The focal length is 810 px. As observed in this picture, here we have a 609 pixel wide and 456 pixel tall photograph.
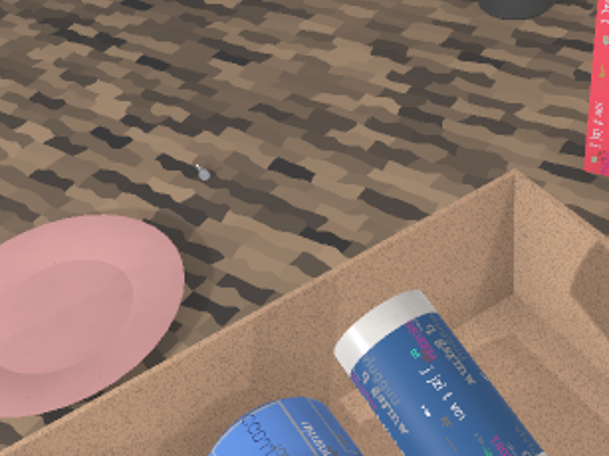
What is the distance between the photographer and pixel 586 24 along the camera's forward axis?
0.848 metres

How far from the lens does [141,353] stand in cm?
61.2

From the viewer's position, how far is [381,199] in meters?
0.709

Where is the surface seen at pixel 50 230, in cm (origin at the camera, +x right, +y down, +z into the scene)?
(-22.4, 0.4, 73.9)

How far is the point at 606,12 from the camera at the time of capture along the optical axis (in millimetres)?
583

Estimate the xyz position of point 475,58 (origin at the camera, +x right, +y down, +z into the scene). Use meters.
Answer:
(0.177, -0.174, 0.839)

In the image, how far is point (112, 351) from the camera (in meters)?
0.625

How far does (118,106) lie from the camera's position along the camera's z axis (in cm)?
89.4

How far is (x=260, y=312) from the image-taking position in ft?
1.560

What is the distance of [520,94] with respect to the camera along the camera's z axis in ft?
2.565

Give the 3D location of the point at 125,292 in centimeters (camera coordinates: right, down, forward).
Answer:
(-14.6, 5.4, 67.8)

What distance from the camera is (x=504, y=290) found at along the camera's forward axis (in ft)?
1.941
